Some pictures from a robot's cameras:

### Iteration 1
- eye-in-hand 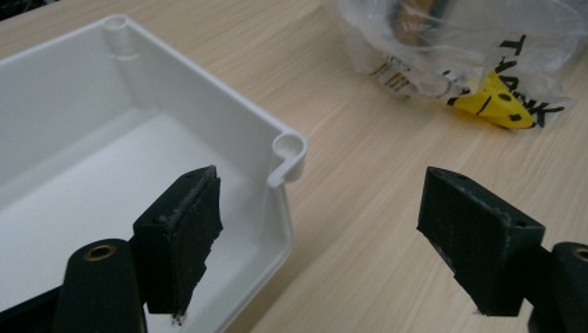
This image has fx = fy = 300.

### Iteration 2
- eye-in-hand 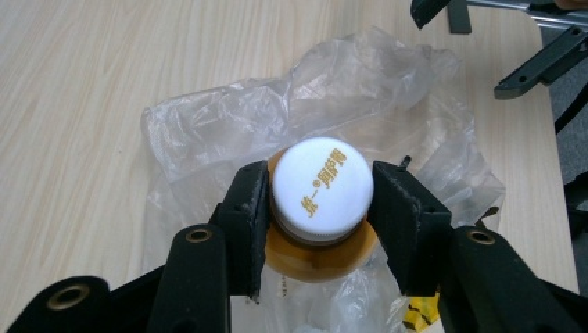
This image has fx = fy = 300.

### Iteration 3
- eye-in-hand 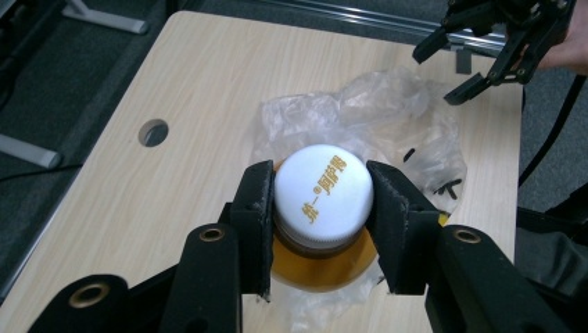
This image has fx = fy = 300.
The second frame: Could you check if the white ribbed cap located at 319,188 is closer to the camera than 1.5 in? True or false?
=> false
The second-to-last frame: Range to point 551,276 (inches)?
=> About 9.3 in.
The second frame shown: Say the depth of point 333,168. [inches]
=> It's 2.9 in away.
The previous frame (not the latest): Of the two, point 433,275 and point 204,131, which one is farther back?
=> Point 204,131 is more distant.
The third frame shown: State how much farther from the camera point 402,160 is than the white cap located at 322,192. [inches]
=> 12.4 in.
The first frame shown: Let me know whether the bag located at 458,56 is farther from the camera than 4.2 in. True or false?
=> true
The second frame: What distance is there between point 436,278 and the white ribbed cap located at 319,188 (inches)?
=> Best guess: 1.5 in.
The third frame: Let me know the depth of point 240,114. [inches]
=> 18.2 in, roughly.
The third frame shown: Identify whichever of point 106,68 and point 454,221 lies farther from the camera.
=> Looks like point 106,68.
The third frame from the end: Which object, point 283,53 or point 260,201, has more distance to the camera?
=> That's point 283,53.
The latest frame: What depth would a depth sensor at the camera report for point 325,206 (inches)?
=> Roughly 3.5 in from the viewpoint.
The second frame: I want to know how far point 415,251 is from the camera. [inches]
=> Depth: 2.9 in.
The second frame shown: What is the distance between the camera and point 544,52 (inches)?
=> The camera is 5.6 in from point 544,52.
